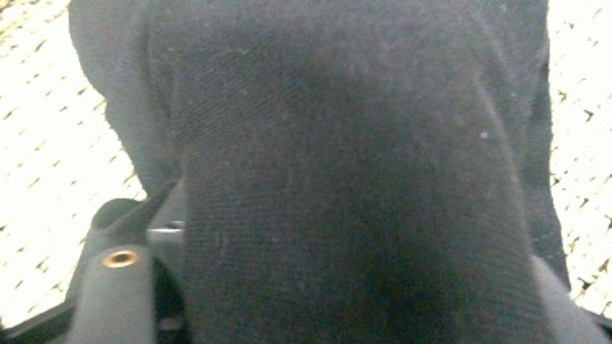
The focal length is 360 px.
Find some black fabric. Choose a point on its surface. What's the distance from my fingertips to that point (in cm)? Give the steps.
Where the fingertips would meet: at (292, 192), depth ≈ 11.2 cm
Black fabric: at (388, 149), depth ≈ 5.6 cm
Ahead = object depth - fingertip depth = 5.6 - 11.2 = -5.6 cm
Right of the fingertips ≈ 1.1 cm
Down from the fingertips ≈ -1.0 cm
Distance = √(ahead² + right² + down²) = √((-5.6)² + 1.1² + (-1.0)²) = 5.8 cm
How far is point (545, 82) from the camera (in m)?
0.127
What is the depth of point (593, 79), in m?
0.129
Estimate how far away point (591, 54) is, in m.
0.131
